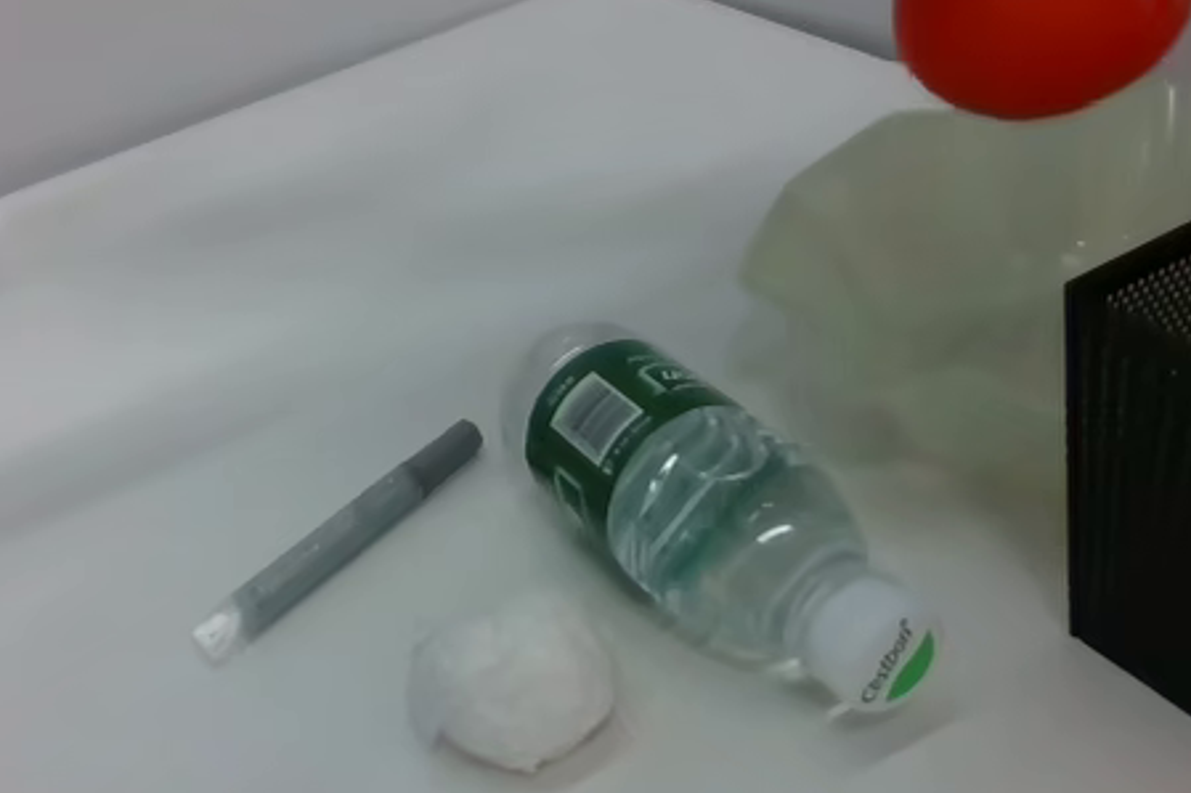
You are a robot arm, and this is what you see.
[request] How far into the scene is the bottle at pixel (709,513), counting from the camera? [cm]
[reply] 44.2 cm from the camera.
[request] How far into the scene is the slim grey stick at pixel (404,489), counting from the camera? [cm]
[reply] 54.5 cm from the camera.
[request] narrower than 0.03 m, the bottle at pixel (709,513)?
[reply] no
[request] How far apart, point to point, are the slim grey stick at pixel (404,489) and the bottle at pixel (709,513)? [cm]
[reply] ~13.9 cm
